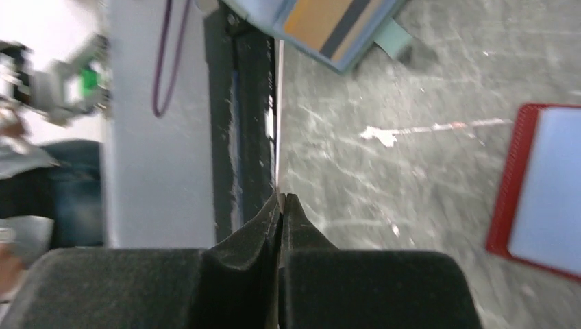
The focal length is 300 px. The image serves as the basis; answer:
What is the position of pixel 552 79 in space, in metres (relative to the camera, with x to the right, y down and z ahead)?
(0.164, -0.053, 0.188)

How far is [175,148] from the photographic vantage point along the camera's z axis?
482 mm

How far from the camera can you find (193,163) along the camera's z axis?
0.450 m

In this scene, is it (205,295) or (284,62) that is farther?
(284,62)

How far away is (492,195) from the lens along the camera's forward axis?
0.210 metres

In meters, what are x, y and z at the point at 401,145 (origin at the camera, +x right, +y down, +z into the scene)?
(0.089, -0.015, 0.251)

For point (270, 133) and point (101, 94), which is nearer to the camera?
point (270, 133)

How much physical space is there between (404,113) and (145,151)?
1.585 ft

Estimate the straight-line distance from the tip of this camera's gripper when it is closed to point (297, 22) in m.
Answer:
0.139

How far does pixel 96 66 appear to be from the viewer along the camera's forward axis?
726 millimetres

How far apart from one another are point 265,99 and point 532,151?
0.849ft

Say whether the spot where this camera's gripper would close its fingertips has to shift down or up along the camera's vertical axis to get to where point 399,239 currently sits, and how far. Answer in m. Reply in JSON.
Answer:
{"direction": "down", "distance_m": 0.047}

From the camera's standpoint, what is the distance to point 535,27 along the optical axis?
192mm

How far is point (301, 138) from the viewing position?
1.049 feet

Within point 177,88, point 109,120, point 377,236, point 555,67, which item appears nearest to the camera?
point 555,67

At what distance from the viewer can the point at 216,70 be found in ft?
1.330

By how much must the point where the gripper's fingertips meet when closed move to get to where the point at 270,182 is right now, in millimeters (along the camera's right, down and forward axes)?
(-24, 4, 201)

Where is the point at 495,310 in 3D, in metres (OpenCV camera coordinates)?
(0.143, 0.105, 0.210)

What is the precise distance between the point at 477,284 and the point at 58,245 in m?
1.028

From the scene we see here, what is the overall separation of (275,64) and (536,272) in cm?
30.0

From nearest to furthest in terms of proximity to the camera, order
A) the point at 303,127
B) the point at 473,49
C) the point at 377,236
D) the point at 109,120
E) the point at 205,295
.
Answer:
the point at 205,295 → the point at 473,49 → the point at 377,236 → the point at 303,127 → the point at 109,120

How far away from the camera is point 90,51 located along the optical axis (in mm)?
706

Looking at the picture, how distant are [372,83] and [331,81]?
44 mm

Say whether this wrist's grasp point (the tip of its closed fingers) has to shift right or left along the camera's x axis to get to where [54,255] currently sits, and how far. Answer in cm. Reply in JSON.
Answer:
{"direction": "left", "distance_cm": 2.2}

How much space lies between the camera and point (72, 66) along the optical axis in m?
0.790

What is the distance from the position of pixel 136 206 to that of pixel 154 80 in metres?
0.249

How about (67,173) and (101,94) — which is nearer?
(101,94)
